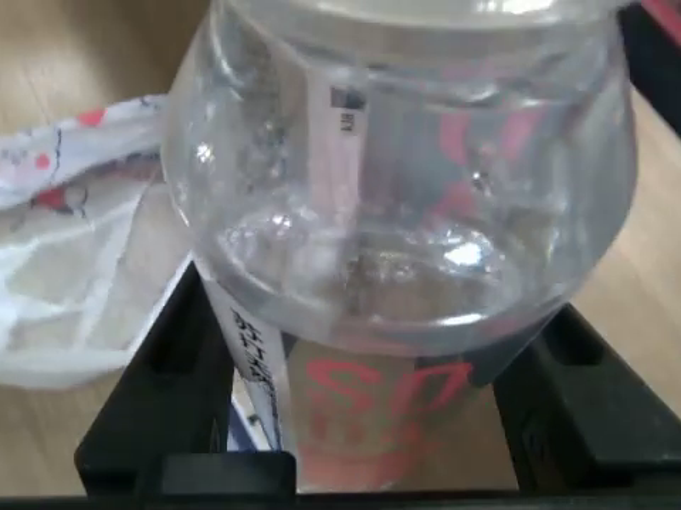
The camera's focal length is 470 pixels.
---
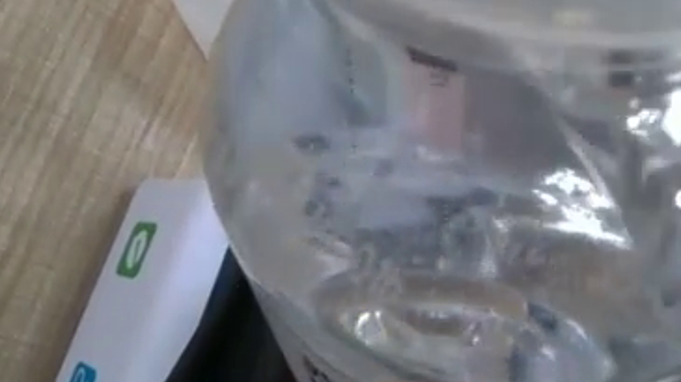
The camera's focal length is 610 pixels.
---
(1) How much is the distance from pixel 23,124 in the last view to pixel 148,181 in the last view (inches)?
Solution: 1.5 inches
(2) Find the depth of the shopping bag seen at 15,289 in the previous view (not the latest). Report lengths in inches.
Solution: 14.1 inches
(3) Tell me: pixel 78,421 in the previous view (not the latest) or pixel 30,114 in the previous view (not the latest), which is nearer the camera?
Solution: pixel 78,421 in the previous view (not the latest)
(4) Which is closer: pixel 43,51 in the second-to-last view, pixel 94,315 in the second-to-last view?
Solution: pixel 94,315 in the second-to-last view
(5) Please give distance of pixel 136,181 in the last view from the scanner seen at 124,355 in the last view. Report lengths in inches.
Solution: 2.6 inches
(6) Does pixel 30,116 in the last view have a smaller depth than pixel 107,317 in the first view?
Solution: yes
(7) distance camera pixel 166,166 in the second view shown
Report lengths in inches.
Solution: 8.3 inches
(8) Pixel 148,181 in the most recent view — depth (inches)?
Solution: 7.6 inches
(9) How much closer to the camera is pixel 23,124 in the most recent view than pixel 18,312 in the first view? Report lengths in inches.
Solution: 6.4 inches
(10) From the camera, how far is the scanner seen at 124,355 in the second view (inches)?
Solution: 6.1 inches
